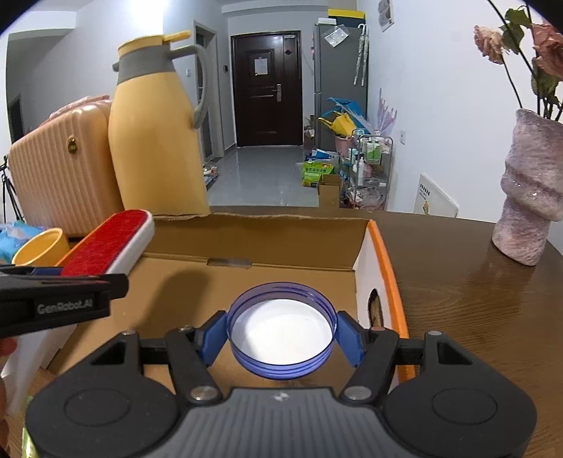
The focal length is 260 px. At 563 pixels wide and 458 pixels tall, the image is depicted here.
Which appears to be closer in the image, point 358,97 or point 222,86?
point 358,97

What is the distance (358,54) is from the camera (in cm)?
204.8

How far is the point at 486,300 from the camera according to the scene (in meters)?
0.290

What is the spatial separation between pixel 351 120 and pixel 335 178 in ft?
2.083

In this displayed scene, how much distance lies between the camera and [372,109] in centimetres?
211.6

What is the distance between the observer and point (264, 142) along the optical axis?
415.1cm

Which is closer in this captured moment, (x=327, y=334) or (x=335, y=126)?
(x=327, y=334)

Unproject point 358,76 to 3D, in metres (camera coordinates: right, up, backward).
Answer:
(0.794, 1.845, -2.199)

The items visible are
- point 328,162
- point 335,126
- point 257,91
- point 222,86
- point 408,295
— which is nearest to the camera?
point 408,295

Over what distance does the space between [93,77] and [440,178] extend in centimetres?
334.7

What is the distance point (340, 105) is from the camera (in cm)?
221.3

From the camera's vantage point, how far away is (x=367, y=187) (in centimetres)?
189.6

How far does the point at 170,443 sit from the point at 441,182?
1306 mm

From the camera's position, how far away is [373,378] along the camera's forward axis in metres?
0.067

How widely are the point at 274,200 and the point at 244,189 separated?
0.463 metres

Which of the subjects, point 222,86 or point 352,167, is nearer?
point 352,167

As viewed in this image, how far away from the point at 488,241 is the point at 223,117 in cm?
401.0

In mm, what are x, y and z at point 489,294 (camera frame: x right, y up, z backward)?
(310, -61, -297)

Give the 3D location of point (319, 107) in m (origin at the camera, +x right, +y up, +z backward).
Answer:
(0.398, 1.555, -2.470)

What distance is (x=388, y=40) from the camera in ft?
4.585

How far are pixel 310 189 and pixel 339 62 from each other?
1441 millimetres

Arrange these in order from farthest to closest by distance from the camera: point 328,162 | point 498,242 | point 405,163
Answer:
1. point 328,162
2. point 405,163
3. point 498,242

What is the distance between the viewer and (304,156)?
3526 mm
